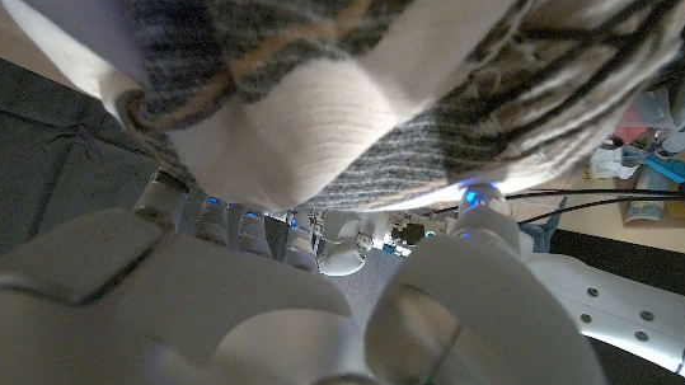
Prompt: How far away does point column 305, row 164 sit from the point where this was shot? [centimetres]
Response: roughly 9.7 centimetres

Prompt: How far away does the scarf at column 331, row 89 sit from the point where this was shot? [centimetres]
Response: roughly 7.7 centimetres

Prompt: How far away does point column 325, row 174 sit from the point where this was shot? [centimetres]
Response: roughly 10.6 centimetres

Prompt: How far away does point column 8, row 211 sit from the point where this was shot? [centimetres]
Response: roughly 47.6 centimetres

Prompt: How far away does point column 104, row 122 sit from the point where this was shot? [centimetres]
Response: roughly 56.9 centimetres

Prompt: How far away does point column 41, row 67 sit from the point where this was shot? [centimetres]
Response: roughly 38.3 centimetres

